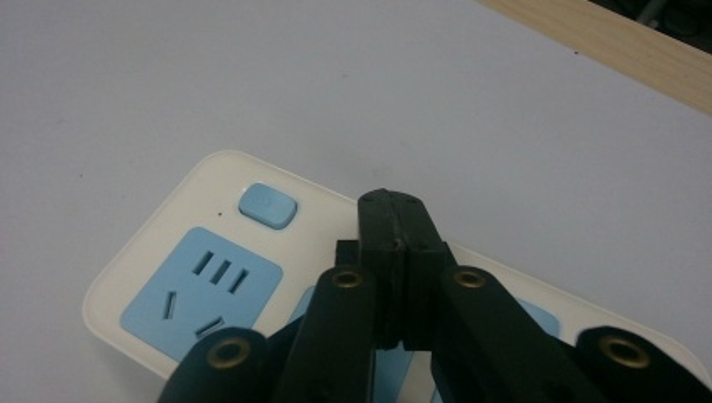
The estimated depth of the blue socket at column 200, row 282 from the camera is 10.4 cm.
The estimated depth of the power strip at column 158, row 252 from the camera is 10.9 cm.
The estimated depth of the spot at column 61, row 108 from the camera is 17.6 cm.
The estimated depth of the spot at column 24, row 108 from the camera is 17.4 cm.
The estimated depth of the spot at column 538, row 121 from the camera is 18.1 cm.
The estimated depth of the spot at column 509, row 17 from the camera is 22.6 cm.
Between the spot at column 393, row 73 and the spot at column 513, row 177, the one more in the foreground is the spot at column 513, row 177.
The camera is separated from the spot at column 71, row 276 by 13.3 cm.
